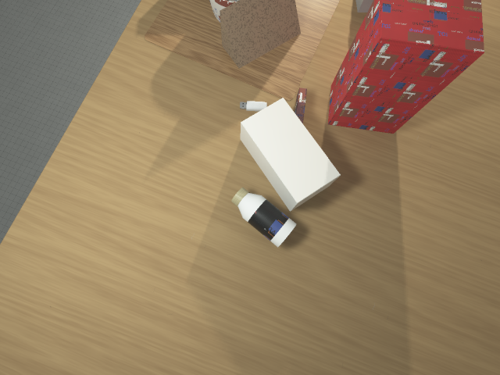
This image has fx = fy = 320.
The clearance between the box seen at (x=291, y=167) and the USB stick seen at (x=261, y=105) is 2.0 centimeters.
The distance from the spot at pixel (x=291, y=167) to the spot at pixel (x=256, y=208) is 8.2 centimeters.
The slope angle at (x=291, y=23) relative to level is 56°.
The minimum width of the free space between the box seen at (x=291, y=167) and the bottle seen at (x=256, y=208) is 1.5 centimeters.
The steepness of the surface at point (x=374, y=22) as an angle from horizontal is 90°.
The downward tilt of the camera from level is 75°.
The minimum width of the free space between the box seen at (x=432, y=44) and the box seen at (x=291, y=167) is 6.7 centimeters.
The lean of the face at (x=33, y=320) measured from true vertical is 90°.
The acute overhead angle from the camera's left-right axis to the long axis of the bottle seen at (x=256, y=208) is 40°.
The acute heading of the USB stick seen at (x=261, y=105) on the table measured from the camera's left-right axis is 2°.
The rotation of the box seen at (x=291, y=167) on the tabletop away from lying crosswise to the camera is 57°.
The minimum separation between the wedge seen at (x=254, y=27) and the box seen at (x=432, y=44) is 12.3 centimeters.
